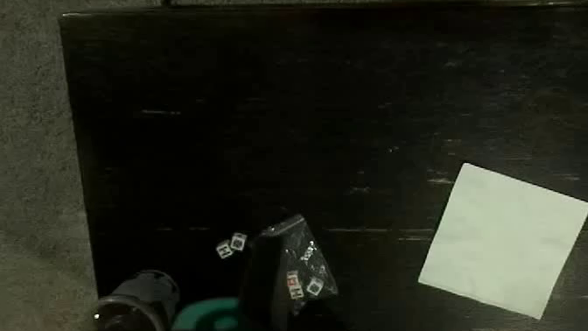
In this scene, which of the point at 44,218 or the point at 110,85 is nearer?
the point at 110,85

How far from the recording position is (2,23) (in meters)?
1.303

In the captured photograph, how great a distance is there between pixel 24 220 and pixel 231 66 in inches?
33.31

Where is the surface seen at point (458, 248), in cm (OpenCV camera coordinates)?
(20.4, 10.3, 78.3)

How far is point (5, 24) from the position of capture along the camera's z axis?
1.303 metres

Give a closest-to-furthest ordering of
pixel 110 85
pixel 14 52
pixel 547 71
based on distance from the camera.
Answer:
pixel 547 71 < pixel 110 85 < pixel 14 52

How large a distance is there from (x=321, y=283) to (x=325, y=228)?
0.073 meters

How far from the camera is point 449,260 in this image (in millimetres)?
789

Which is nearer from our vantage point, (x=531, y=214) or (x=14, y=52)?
(x=531, y=214)

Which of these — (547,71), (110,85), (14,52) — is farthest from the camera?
(14,52)

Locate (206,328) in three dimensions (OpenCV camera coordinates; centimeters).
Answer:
(-1.5, 2.9, 11.5)

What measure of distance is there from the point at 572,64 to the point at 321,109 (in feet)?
0.962

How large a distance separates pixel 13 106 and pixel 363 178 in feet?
2.864

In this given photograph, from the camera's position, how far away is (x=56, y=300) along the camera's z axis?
1.467 m

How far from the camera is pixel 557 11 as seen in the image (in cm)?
70.2

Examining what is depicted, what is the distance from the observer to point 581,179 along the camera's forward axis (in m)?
0.737

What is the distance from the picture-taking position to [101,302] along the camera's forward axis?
0.733 metres

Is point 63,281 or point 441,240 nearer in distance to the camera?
point 441,240

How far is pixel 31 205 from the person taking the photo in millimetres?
1410

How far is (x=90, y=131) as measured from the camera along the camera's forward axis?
83.9cm

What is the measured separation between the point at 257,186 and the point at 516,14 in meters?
0.369

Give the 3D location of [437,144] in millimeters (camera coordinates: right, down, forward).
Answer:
(173, -24, 761)

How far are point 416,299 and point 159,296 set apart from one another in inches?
12.54
